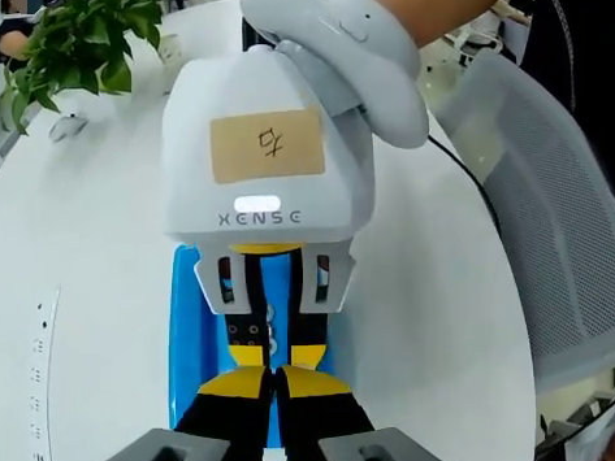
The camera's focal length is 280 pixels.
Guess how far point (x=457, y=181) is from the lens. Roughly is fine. Approx. 33 centimeters.
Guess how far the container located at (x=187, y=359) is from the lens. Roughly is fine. Approx. 19 centimeters.
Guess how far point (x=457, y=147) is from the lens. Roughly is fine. Approx. 39 centimeters.
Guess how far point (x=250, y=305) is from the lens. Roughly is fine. Approx. 14 centimeters.
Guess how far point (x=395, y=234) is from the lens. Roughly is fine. Approx. 29 centimeters.
